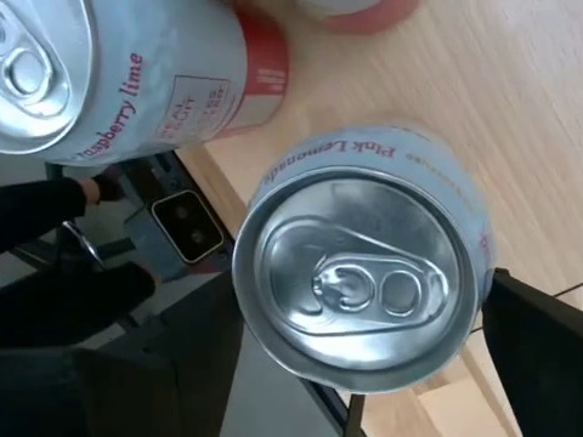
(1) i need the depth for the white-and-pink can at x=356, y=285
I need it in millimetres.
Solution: 91
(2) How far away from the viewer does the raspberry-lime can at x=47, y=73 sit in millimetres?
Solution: 94
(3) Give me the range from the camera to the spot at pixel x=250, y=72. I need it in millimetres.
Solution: 146
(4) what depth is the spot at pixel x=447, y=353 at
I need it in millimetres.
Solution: 88
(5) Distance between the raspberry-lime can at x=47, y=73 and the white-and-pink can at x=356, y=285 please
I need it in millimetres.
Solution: 86
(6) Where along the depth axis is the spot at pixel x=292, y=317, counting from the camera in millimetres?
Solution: 97
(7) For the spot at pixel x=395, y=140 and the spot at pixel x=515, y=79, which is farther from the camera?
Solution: spot at pixel x=515, y=79
